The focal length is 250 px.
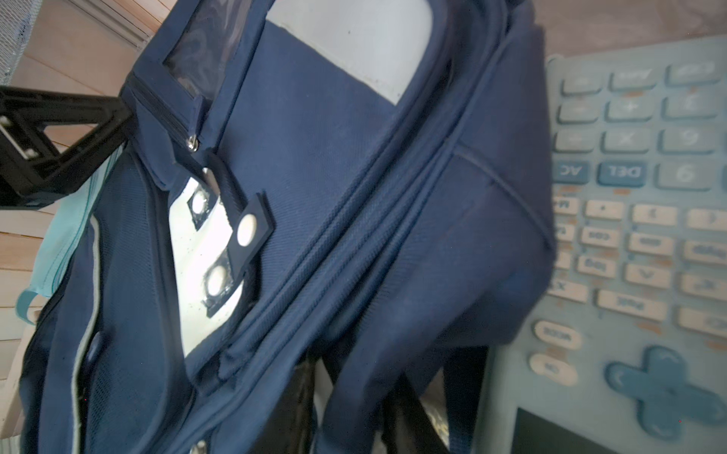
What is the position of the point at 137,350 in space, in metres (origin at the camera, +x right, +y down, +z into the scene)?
(-0.123, 0.071, 0.150)

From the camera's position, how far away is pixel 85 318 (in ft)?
0.613

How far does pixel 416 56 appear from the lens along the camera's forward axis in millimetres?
77

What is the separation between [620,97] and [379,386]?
0.415 feet

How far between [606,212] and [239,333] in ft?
0.481

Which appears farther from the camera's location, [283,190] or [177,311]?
[177,311]

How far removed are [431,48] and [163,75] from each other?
214 mm

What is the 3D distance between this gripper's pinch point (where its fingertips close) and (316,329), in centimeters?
2.0

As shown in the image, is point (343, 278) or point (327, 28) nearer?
point (343, 278)

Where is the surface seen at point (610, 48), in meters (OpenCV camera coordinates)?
(0.110, -0.067, 0.106)

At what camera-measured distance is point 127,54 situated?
58.2 cm

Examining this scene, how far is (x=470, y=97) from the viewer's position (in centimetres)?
7.1

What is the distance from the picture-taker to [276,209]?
109 mm

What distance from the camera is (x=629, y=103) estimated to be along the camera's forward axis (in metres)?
0.091

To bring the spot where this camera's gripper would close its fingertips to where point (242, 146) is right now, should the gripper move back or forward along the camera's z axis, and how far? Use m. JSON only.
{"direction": "forward", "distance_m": 0.040}

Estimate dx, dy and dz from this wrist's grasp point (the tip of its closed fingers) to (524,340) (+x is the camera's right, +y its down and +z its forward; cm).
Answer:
(6.8, -0.9, 0.1)

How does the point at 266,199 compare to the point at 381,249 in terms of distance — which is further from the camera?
the point at 266,199

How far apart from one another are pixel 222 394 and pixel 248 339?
3.2 centimetres

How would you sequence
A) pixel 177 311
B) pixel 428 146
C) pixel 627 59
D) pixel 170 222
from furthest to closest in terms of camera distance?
1. pixel 170 222
2. pixel 177 311
3. pixel 627 59
4. pixel 428 146

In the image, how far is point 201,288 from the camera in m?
0.130

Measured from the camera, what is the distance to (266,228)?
0.347 feet

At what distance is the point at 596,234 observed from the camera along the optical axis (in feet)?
0.298

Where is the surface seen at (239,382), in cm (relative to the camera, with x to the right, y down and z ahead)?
(-4.5, 6.4, 10.8)

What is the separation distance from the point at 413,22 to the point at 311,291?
0.290 ft

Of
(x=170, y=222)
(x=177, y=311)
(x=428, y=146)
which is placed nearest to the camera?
(x=428, y=146)

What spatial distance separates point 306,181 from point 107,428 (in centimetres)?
18.4

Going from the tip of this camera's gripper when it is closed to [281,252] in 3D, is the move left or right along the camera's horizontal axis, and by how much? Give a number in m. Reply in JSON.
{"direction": "left", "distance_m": 0.025}
